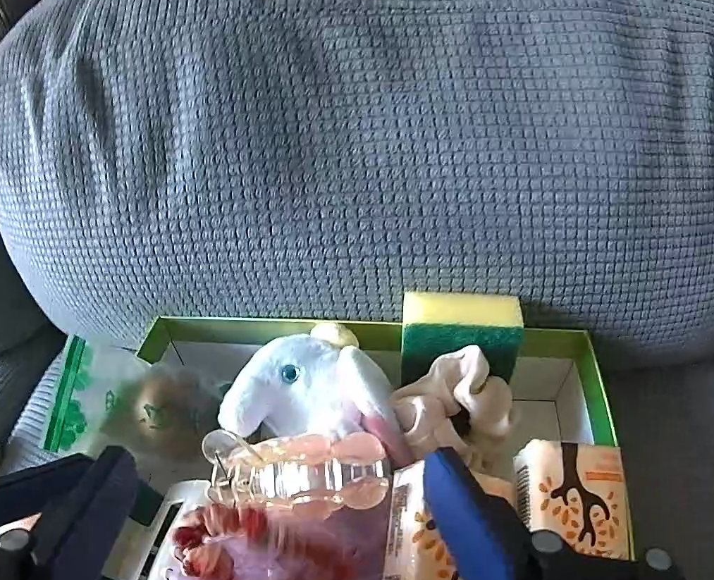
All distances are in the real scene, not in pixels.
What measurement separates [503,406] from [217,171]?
0.187 m

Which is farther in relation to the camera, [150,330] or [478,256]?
[150,330]

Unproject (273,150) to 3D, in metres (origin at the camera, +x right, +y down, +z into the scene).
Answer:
(-0.040, -0.072, 0.209)

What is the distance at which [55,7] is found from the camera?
0.205 meters

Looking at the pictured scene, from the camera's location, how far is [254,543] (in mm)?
119

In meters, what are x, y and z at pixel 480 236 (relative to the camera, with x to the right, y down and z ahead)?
(0.063, -0.028, 0.215)

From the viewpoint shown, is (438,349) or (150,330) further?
(150,330)

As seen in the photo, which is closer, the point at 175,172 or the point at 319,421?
the point at 319,421

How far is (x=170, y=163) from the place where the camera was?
0.213 meters

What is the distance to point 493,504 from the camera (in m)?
0.085

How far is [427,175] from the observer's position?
0.690 feet

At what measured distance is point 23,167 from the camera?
0.216 m

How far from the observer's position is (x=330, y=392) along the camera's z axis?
0.645 feet

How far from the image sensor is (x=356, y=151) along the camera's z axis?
0.211 m

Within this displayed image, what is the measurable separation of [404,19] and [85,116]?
0.186 metres

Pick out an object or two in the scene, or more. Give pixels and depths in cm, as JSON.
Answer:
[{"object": "upright yellow-green sponge", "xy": [463, 329], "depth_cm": 20.9}, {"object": "cream scrunchie", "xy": [456, 403], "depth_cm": 19.6}, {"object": "white plush toy", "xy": [315, 389], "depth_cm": 20.5}, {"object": "red-flecked clip", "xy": [237, 544], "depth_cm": 11.8}, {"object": "big ribbed cushion", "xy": [350, 125], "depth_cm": 20.7}, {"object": "green-printed zip bag", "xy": [111, 403], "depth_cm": 19.2}]

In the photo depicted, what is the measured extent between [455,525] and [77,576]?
84 mm

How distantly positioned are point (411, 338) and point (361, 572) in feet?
0.372
